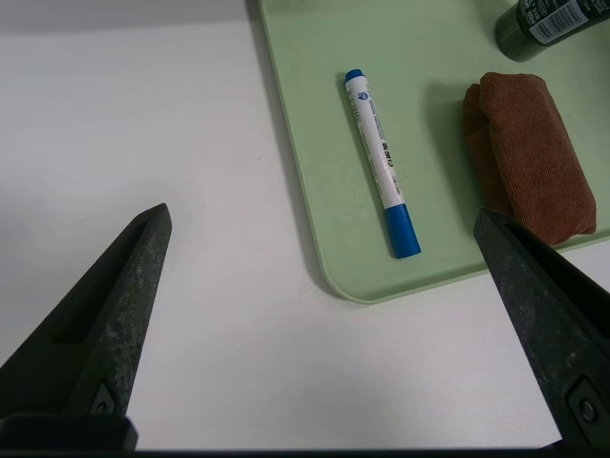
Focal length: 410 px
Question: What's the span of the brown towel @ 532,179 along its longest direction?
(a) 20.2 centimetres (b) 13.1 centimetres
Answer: b

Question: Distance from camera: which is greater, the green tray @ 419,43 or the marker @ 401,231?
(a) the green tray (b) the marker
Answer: a

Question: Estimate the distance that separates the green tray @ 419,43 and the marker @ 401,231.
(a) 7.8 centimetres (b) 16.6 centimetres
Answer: b

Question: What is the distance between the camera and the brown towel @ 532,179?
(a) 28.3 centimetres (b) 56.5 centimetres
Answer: a

